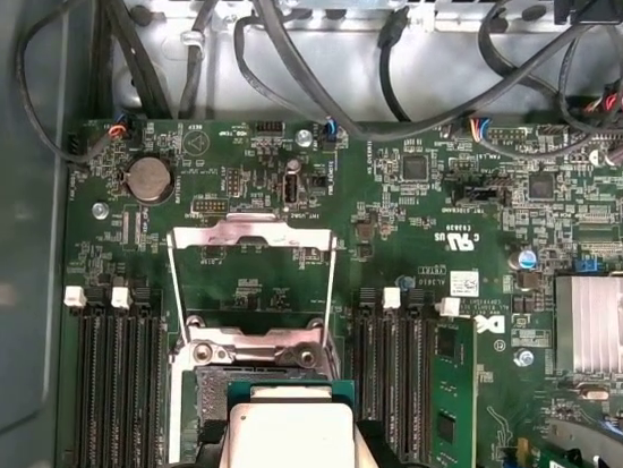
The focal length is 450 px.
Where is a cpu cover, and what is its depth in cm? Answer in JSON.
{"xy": [252, 235], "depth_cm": 20.5}
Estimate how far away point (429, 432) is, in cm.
19.4
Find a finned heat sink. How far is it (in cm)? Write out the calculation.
Position in the image: (591, 320)
Endpoints: (592, 277), (592, 373)
Size in the image = 373 - 277 = 96 px
Actual size ≈ 4.1 cm
Distance = focal length · actual size / size in the image = 450 · 4.1 / 96 = 19.2 cm
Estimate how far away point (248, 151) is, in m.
0.210
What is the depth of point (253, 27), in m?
0.226
